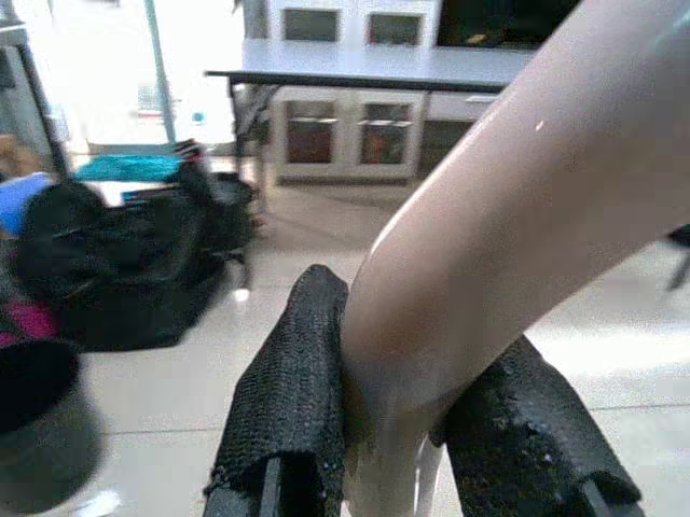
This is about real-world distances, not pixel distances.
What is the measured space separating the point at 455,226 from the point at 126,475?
1098mm

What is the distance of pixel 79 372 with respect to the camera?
2.823ft

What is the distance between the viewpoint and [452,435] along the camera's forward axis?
0.217 feet

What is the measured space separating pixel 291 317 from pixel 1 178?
4.776 ft

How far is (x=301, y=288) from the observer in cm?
7.7

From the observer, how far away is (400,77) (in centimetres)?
106.4

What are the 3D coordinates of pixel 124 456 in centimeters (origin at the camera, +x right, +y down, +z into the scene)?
(-48.4, 44.2, 95.3)

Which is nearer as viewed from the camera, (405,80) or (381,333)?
(381,333)

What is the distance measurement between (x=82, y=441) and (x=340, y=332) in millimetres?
1030

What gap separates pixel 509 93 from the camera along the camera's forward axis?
6.6cm

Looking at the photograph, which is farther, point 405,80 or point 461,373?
point 405,80

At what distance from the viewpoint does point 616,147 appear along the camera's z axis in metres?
0.06

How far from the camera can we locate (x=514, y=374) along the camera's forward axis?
0.06 meters

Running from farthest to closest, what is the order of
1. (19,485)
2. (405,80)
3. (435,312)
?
(405,80) → (19,485) → (435,312)

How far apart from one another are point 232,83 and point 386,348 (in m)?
1.14

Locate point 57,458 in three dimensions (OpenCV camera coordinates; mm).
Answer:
(-558, 395, 845)

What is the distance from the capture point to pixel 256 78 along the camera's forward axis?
3.462ft

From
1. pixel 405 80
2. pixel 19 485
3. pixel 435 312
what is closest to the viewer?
pixel 435 312

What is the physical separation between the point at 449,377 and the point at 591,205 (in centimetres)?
3.3

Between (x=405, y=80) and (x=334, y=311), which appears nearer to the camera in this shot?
(x=334, y=311)

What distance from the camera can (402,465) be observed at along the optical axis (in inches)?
3.02

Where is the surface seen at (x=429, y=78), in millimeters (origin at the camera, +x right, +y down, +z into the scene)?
(207, -434, 1067)

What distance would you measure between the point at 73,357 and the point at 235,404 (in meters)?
1.01
